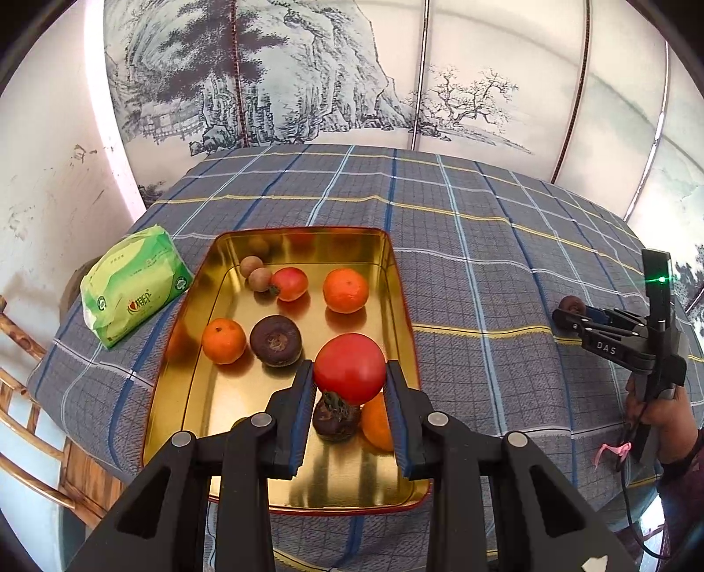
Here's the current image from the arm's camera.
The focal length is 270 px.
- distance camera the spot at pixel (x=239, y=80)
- 51.1 cm
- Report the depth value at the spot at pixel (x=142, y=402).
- 16.3 cm
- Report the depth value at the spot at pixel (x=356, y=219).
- 35.2 cm
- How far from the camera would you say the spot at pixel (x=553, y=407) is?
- 18.1 cm
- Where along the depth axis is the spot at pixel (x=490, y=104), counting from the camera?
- 53.6 cm
